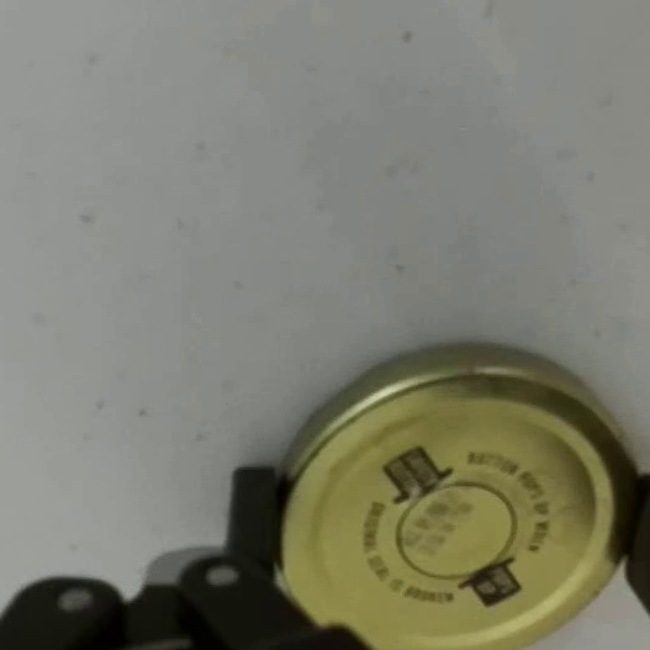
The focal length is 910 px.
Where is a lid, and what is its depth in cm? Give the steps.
Location: (455, 529)
Edges: (290, 493), (631, 520)
Apparent size = sqrt((631 - 290)^2 + (520 - 493)^2) = 342 px
Actual size ≈ 6.1 cm
Depth = focal length * actual size / apparent size = 910 * 6.1 / 342 = 16.2 cm
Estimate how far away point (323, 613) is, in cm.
16.8
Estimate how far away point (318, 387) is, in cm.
15.8
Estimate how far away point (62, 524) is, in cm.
17.0
